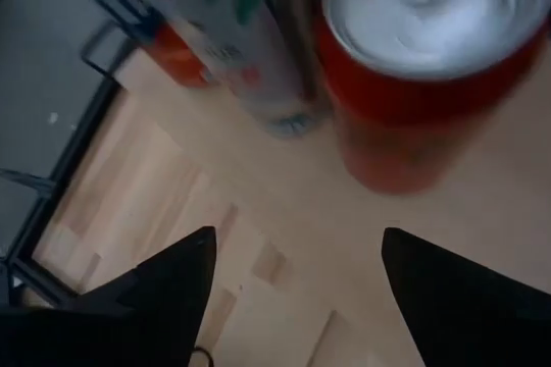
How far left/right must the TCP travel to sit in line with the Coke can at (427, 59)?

The side-to-side move that centers the gripper on the Coke can at (427, 59) is 3 centimetres right.

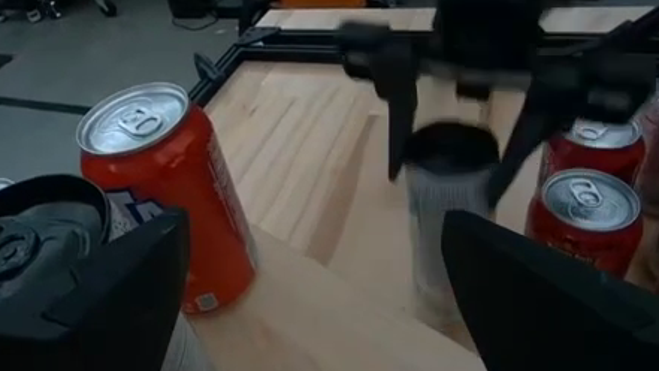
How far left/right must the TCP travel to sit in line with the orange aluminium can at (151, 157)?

The side-to-side move that centers the gripper on the orange aluminium can at (151, 157) is 6 centimetres left.

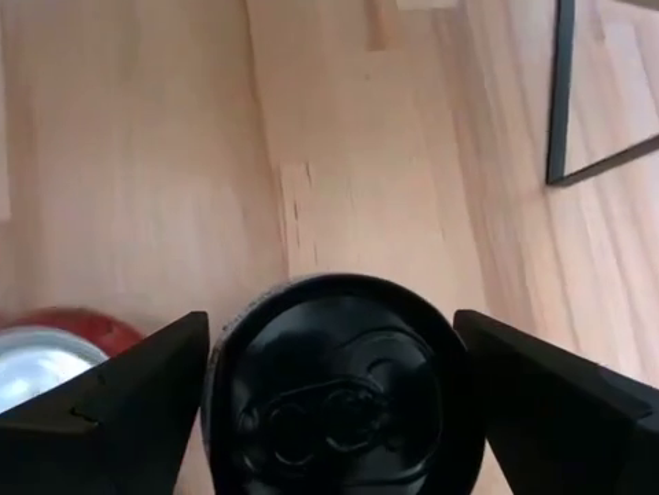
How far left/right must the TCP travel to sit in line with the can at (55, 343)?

The side-to-side move that centers the gripper on the can at (55, 343) is 7 centimetres left.

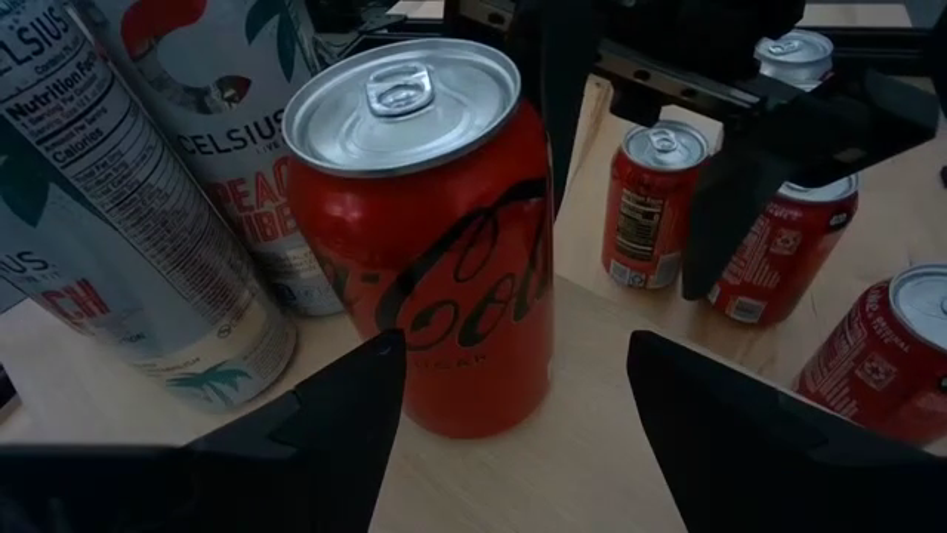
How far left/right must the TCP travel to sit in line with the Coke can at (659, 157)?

The side-to-side move that centers the gripper on the Coke can at (659, 157) is 11 centimetres right.

